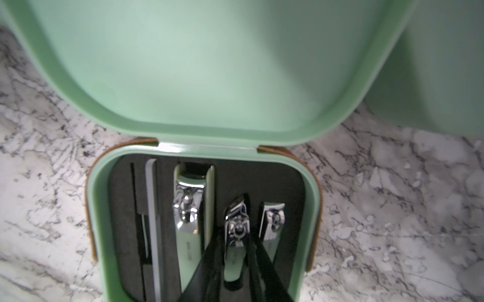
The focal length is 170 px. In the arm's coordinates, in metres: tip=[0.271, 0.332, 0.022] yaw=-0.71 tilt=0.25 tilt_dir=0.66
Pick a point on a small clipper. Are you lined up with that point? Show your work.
Small clipper: pixel (272, 224)
Where the gripper would land: (236, 228)
Offset right in the picture ≈ 0.017 m
Offset up in the picture ≈ 0.015 m
Picture right, in the arm's axes = (cos(yaw), sin(yaw)) = (cos(-0.71), sin(-0.71)) = (0.758, -0.652)
Picture up, in the arm's axes = (-sin(yaw), cos(yaw)) = (0.652, 0.758)
Move = offset right · picture right + offset up · picture up = 0.017 · (0.758, -0.652) + 0.015 · (0.652, 0.758) = (0.023, 0.000) m
New position = tip + move = (0.271, 0.332) + (0.023, 0.000) = (0.294, 0.332) m
Distance to move = √(0.023² + 0.000²) = 0.023 m
Lined up (within 0.02 m)? 0.023 ≥ 0.02, so no
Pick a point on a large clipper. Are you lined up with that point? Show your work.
Large clipper: pixel (189, 222)
Where the gripper would land: (236, 228)
Offset right in the picture ≈ -0.024 m
Offset up in the picture ≈ 0.020 m
Picture right, in the arm's axes = (cos(yaw), sin(yaw)) = (cos(-0.71), sin(-0.71)) = (0.758, -0.652)
Picture up, in the arm's axes = (-sin(yaw), cos(yaw)) = (0.652, 0.758)
Move = offset right · picture right + offset up · picture up = -0.024 · (0.758, -0.652) + 0.020 · (0.652, 0.758) = (-0.005, 0.031) m
New position = tip + move = (0.271, 0.332) + (-0.005, 0.031) = (0.266, 0.363) m
Distance to move = √((-0.005)² + 0.031²) = 0.031 m
Lined up (within 0.02 m)? 0.031 ≥ 0.02, so no
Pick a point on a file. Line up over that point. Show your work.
File: pixel (153, 222)
Where the gripper would land: (236, 228)
Offset right in the picture ≈ -0.044 m
Offset up in the picture ≈ 0.016 m
Picture right, in the arm's axes = (cos(yaw), sin(yaw)) = (cos(-0.71), sin(-0.71)) = (0.758, -0.652)
Picture up, in the arm's axes = (-sin(yaw), cos(yaw)) = (0.652, 0.758)
Move = offset right · picture right + offset up · picture up = -0.044 · (0.758, -0.652) + 0.016 · (0.652, 0.758) = (-0.023, 0.041) m
New position = tip + move = (0.271, 0.332) + (-0.023, 0.041) = (0.248, 0.373) m
Distance to move = √((-0.023)² + 0.041²) = 0.047 m
Already lined up (within 0.02 m)? 0.047 ≥ 0.02, so no
